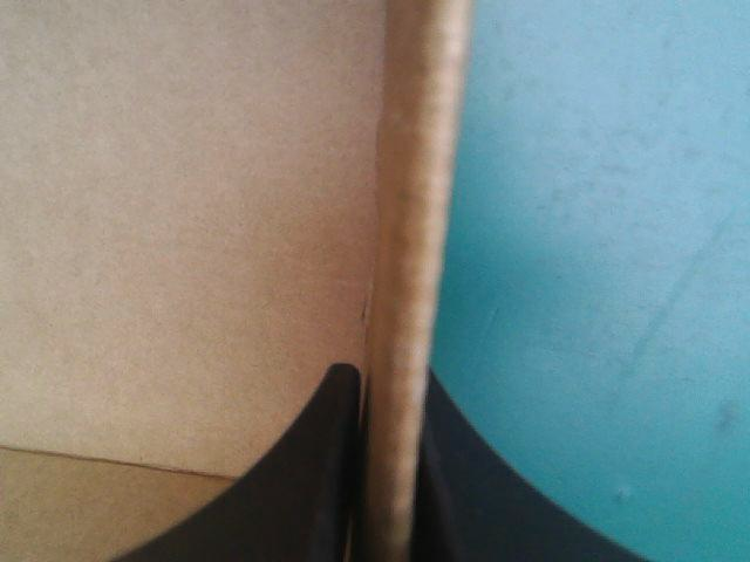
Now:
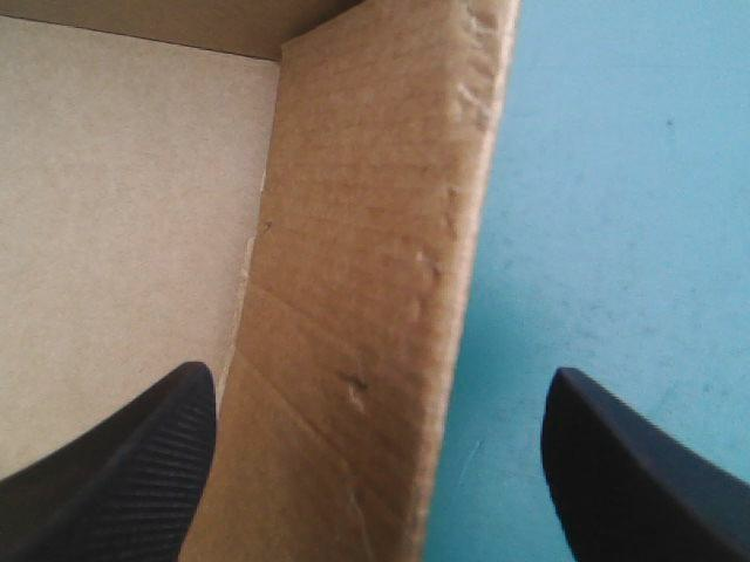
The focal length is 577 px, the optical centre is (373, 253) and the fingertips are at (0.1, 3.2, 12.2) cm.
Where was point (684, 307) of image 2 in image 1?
[739, 115]
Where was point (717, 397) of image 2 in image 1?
out of view
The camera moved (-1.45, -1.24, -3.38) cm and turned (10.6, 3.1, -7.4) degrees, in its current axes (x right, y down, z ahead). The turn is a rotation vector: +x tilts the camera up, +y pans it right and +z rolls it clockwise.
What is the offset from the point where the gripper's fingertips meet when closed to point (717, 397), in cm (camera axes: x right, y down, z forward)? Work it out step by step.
Same point in image 1: out of view, so can't triangulate
Depth by eye: about 18.9 cm
Right of the camera: about 11.1 cm
Down from the camera: about 4.6 cm
Offset = (right, down, depth) - fingertips = (11.1, 4.6, 18.9) - (0.1, 3.2, 12.2) = (11.0, 1.4, 6.7) cm
Is that point where the fingertips would close? no
